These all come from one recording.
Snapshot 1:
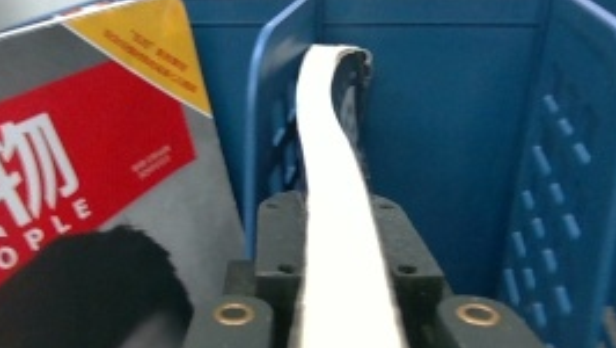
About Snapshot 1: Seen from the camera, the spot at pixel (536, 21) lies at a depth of eighteen centimetres.
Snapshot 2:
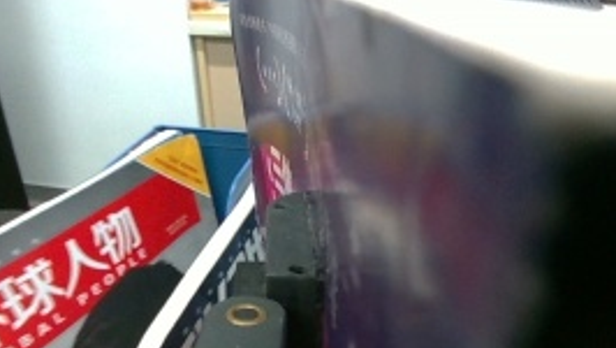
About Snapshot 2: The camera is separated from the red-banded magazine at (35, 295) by twenty-five centimetres.
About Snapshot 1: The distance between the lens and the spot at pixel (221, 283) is twenty-two centimetres.
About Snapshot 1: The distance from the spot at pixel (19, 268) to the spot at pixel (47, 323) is two centimetres.
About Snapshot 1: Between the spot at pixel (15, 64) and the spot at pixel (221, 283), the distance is twelve centimetres.
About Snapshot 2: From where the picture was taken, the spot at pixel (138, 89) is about one hundred sixty-one centimetres away.
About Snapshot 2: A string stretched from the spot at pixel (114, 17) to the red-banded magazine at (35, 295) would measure one hundred forty-four centimetres.
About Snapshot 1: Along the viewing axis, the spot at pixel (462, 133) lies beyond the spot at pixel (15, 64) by six centimetres.
